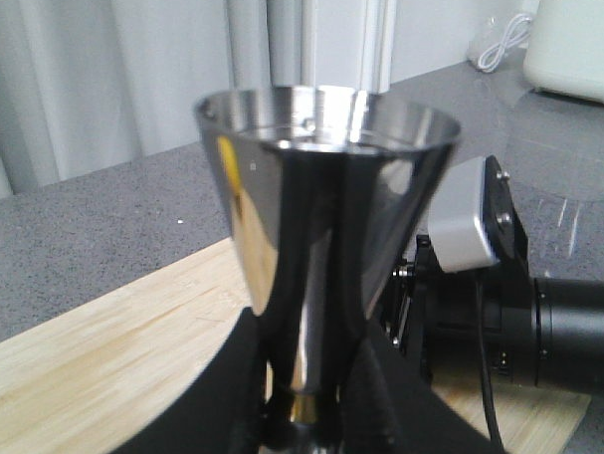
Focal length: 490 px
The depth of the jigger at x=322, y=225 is 7 centimetres.
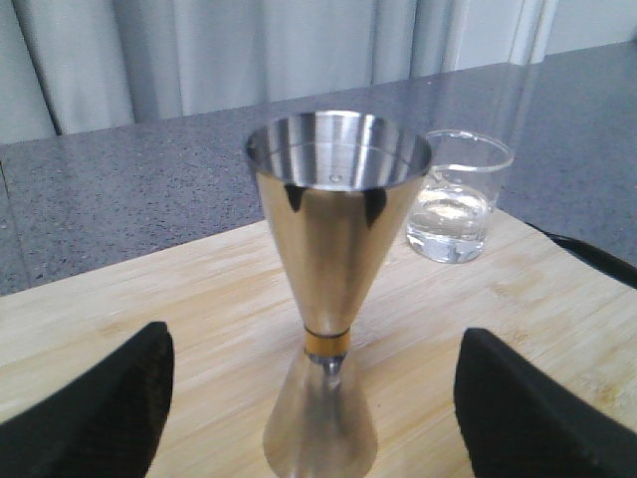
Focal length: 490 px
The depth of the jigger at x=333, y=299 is 13 centimetres.
